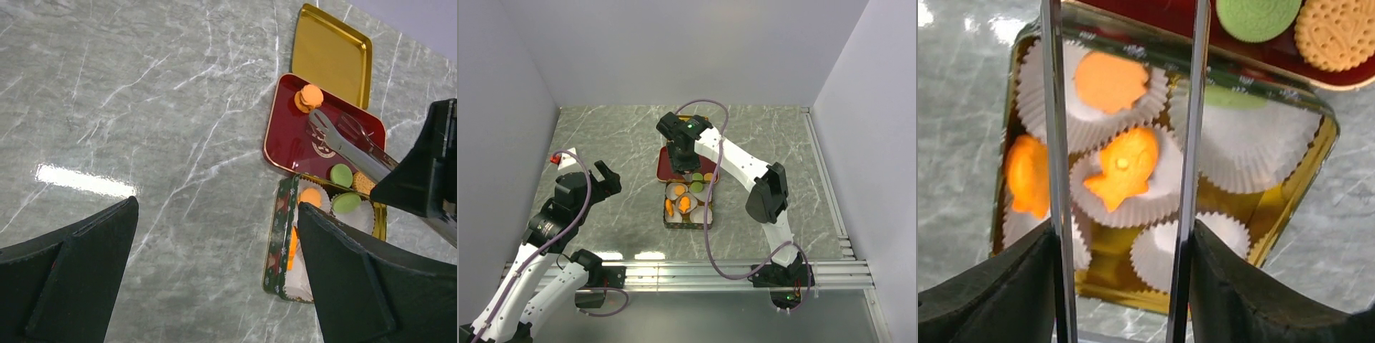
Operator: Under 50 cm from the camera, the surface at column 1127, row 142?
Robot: Yep
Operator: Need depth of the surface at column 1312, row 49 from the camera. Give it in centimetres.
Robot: 23.8 cm
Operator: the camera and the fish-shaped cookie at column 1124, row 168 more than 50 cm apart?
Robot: Nope
